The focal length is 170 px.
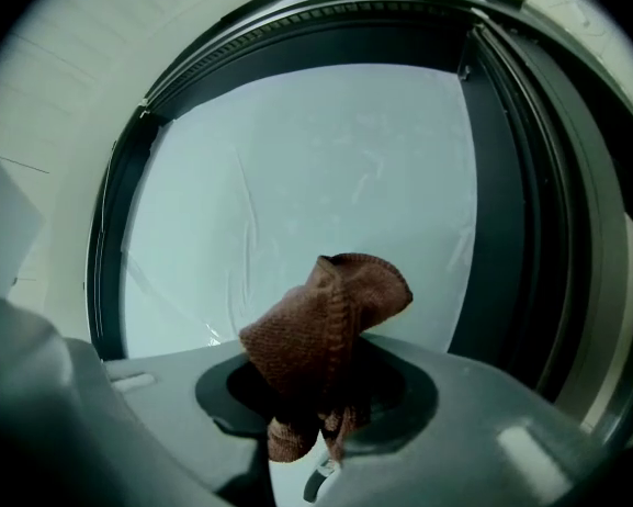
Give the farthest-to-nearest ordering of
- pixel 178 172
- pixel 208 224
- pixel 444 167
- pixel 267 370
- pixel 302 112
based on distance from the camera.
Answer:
pixel 178 172
pixel 208 224
pixel 302 112
pixel 444 167
pixel 267 370

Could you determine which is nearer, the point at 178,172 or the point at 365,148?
the point at 365,148

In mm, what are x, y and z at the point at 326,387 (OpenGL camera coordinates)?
(4, -63, -66)

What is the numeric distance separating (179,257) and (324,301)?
24.7 cm

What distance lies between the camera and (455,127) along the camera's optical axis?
10.9cm

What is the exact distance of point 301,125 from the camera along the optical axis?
0.531 ft

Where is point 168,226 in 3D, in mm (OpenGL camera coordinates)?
(-255, 44, -229)

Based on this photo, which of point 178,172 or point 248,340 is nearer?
point 248,340

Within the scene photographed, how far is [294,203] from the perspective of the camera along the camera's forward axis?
15.4 centimetres

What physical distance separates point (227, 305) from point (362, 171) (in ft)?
0.637

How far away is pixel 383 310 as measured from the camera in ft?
0.297

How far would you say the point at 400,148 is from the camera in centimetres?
12.7

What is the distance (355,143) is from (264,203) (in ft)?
0.361

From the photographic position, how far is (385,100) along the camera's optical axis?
0.438 feet

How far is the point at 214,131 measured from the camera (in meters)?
0.218

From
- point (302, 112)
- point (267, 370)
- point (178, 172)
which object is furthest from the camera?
point (178, 172)

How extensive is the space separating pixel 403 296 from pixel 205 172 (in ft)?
0.944

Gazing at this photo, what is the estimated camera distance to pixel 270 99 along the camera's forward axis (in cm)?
18.5

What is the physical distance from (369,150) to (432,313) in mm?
150

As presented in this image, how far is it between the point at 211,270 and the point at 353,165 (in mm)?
195

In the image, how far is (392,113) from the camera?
13.1 cm

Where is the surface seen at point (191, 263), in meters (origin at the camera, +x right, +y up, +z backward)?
(-0.170, -0.015, -0.196)
